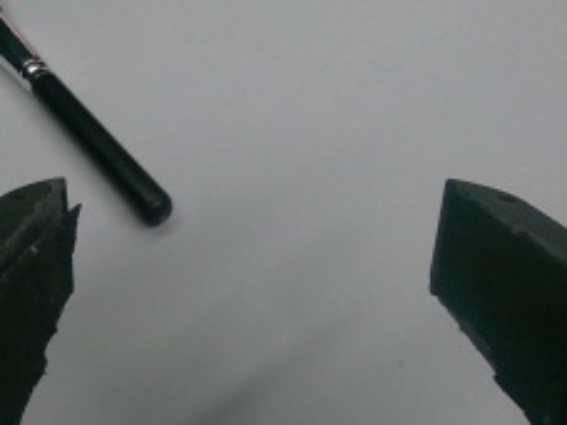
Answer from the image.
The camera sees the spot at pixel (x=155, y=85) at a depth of 204 millimeters.
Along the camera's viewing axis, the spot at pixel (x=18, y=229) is 75 millimeters out.
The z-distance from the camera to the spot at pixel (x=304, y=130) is 200 millimeters.
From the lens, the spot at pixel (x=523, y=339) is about 83 millimeters away.
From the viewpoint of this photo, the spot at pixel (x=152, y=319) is 154 millimeters away.
